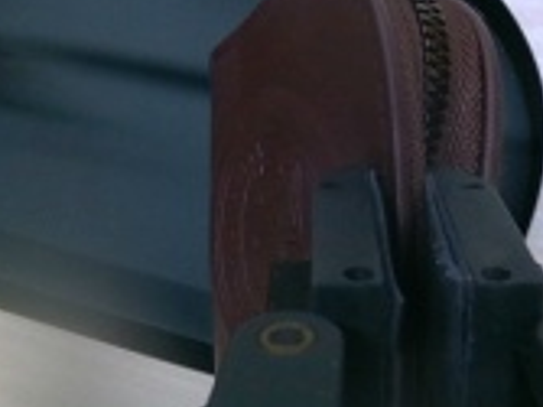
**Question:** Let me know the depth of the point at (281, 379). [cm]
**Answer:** approximately 6.7 centimetres

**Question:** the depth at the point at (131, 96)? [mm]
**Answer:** approximately 259 millimetres

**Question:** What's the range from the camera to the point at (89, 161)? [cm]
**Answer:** approximately 26.4 centimetres

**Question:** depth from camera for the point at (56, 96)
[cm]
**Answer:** approximately 26.7 centimetres

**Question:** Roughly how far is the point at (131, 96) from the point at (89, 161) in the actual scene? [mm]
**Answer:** approximately 29 millimetres

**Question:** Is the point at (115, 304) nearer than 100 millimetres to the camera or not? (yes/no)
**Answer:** no

